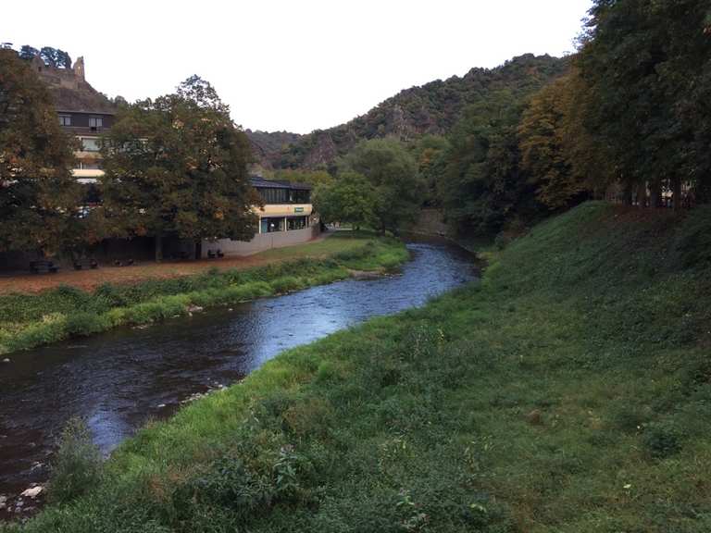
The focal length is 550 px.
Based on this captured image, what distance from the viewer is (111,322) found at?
26.0m

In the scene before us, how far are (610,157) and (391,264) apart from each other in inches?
1062

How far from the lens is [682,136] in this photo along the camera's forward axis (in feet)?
55.1

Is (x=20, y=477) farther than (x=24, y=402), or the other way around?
(x=24, y=402)

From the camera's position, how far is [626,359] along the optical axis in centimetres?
1294

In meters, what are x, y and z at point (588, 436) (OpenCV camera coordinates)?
(4.04, 2.95, 9.51)

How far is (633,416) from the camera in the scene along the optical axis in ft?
32.1

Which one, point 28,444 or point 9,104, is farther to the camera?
point 9,104

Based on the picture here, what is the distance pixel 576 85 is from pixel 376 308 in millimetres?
16445

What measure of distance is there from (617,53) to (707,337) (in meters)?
8.91

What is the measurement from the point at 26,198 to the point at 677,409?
98.9 ft

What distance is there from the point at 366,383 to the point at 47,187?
2276 centimetres

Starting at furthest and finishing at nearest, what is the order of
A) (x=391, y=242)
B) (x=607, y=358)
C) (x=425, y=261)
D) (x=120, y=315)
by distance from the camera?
(x=391, y=242)
(x=425, y=261)
(x=120, y=315)
(x=607, y=358)

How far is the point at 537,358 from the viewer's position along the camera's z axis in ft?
47.4

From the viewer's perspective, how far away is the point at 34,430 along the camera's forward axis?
13.8m

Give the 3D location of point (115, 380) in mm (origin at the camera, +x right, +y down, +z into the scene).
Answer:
(-7774, 3700, 17734)

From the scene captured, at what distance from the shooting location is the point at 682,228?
1992 centimetres

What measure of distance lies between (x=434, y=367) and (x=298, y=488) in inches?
285

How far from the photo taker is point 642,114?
18.0 meters

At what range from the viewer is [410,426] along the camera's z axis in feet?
36.6

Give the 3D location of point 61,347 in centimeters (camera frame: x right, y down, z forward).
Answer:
(-1200, 331, 2238)

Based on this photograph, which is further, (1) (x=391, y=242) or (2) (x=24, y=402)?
(1) (x=391, y=242)

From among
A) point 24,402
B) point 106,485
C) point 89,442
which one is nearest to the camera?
point 106,485
